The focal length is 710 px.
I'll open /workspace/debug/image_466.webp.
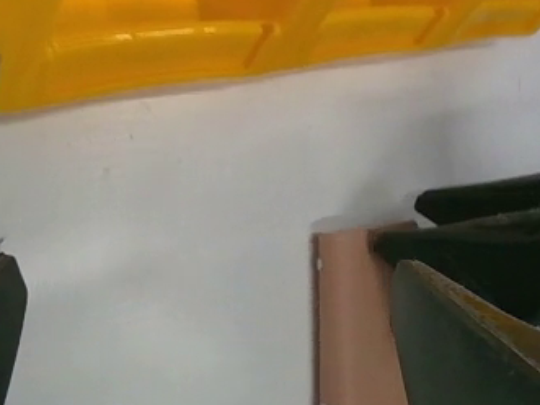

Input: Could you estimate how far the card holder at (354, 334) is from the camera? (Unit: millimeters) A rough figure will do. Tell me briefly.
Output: Somewhere near 362 mm.
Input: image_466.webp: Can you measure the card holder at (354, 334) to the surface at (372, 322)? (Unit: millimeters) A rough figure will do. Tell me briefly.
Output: Approximately 15 mm.
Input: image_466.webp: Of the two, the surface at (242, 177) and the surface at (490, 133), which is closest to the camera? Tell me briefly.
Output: Going with the surface at (242, 177).
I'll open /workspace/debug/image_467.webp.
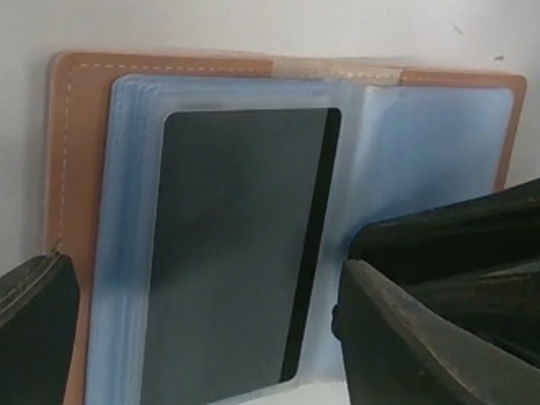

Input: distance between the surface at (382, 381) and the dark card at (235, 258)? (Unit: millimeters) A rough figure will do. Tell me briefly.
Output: ~89 mm
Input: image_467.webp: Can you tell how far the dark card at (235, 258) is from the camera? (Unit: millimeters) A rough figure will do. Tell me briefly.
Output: Around 190 mm.
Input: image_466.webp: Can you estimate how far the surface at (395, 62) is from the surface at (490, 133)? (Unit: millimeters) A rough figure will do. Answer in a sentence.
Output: I'd say 115 mm.
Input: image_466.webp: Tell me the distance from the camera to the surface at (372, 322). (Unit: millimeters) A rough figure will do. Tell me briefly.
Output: Roughly 371 mm from the viewpoint.
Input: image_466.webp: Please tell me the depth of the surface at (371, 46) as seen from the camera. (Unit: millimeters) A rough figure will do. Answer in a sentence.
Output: The surface at (371, 46) sits about 335 mm away.
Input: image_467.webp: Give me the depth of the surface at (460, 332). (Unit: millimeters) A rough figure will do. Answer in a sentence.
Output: I'd estimate 102 mm.
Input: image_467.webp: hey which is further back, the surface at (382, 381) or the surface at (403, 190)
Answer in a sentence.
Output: The surface at (403, 190) is further away.
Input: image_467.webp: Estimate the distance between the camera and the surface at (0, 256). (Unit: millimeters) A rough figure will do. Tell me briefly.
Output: About 163 mm from the camera.
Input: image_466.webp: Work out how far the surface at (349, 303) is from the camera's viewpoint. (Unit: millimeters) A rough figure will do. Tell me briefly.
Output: Somewhere near 359 mm.
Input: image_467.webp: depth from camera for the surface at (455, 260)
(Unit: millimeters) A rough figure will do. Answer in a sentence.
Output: I'd estimate 204 mm.
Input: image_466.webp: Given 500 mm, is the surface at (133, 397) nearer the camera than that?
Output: yes
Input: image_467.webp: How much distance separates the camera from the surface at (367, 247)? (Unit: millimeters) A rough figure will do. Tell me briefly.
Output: Somewhere near 208 mm.
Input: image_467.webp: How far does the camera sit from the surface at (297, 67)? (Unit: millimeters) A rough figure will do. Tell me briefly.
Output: 192 mm or so.
